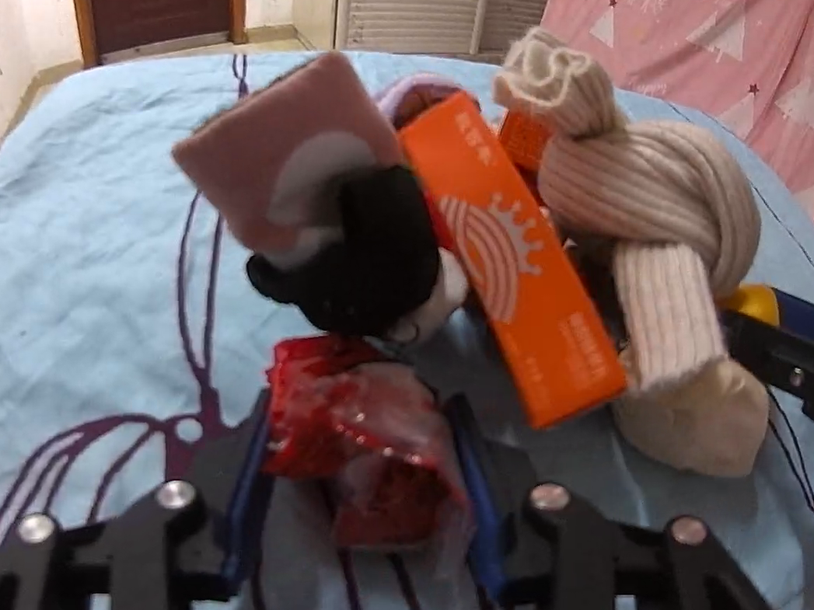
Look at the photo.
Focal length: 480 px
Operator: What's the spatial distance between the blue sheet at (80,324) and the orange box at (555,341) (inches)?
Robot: 5.5
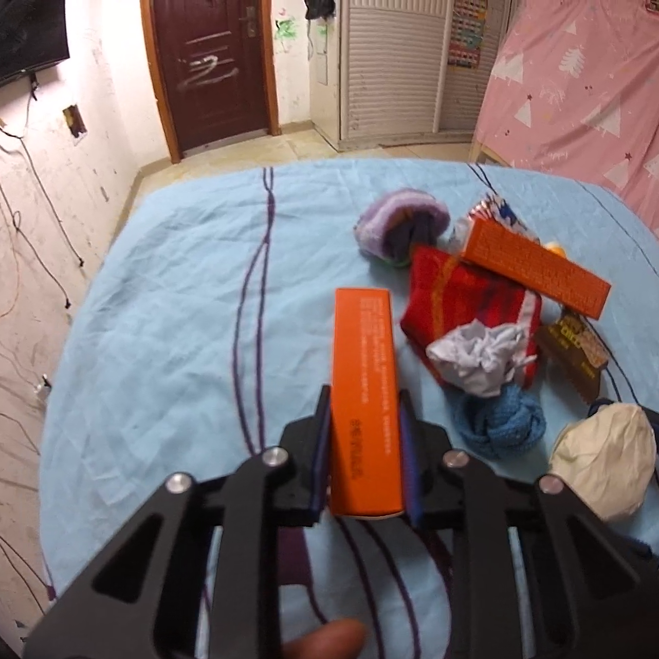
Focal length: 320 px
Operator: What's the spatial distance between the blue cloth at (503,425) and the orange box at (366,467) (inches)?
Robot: 2.2
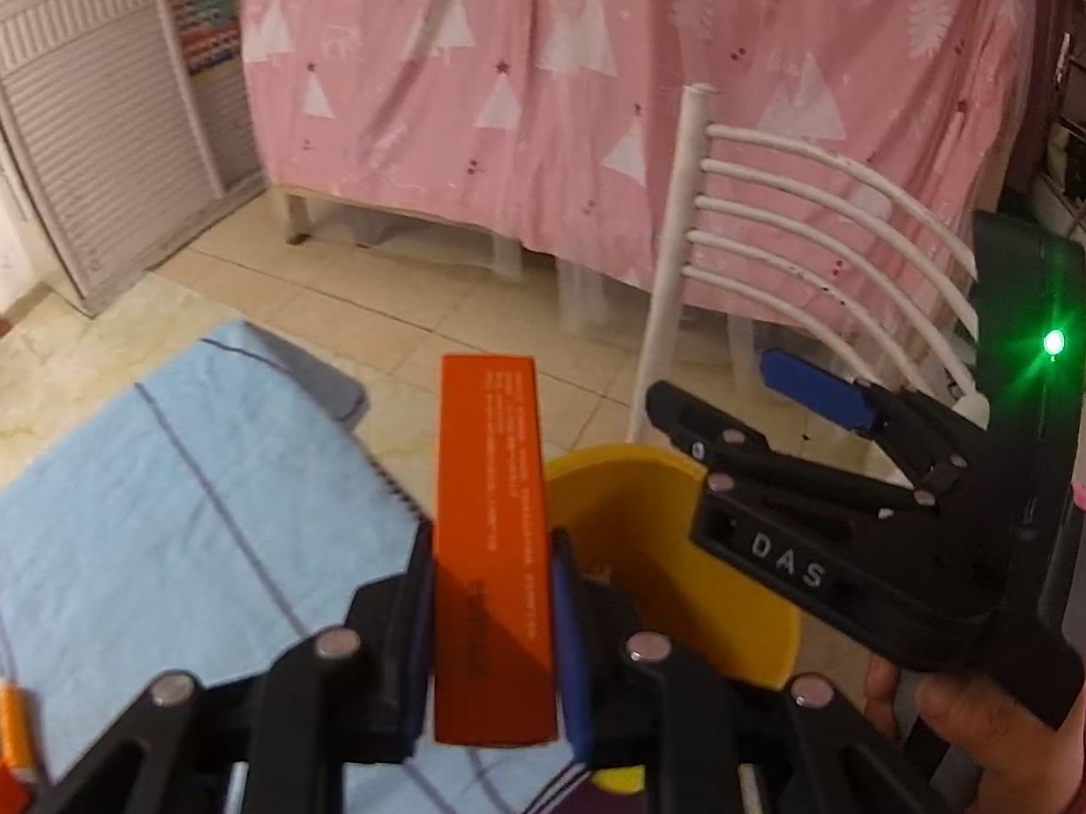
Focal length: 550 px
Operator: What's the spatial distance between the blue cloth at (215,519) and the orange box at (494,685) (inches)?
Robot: 8.1
